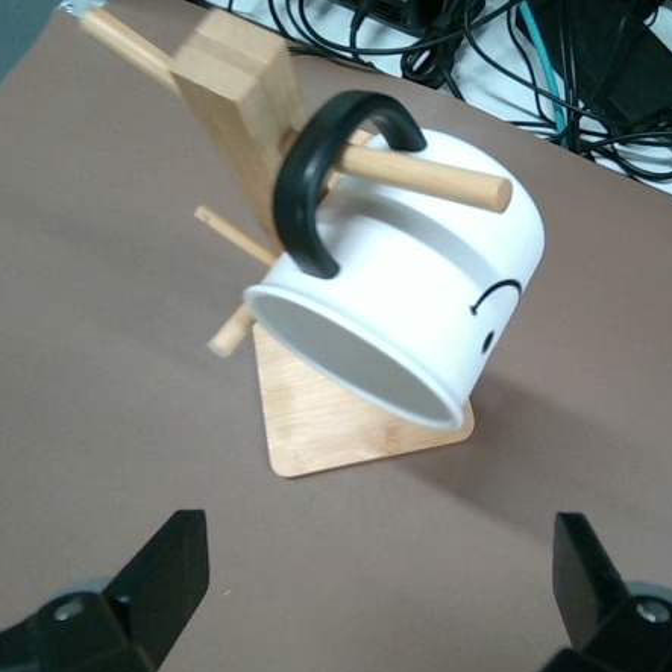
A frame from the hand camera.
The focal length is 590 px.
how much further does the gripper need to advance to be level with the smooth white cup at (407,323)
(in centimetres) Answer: 3.1
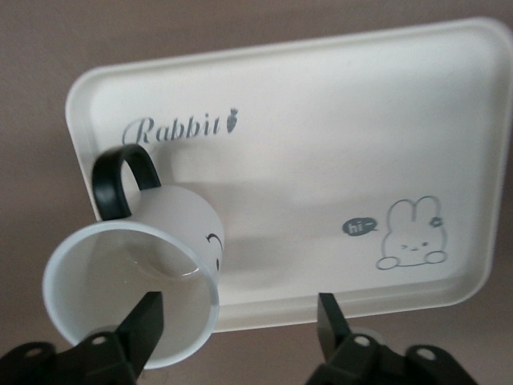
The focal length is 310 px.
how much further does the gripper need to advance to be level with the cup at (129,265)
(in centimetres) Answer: 7.8
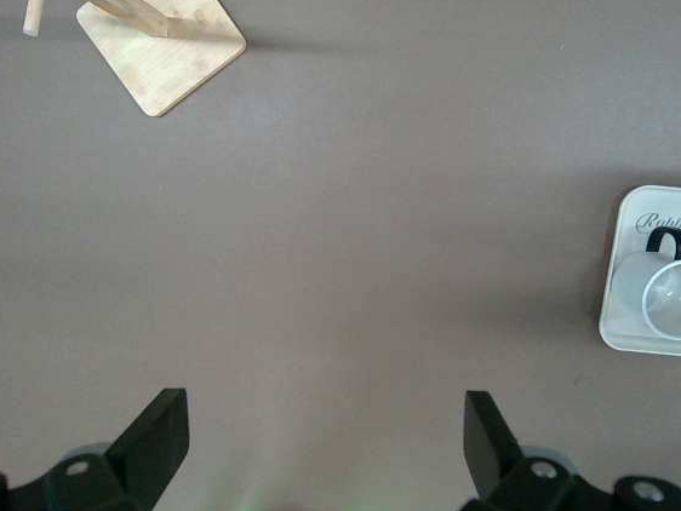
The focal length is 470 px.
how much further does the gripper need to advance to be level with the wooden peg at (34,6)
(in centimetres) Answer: 23.4
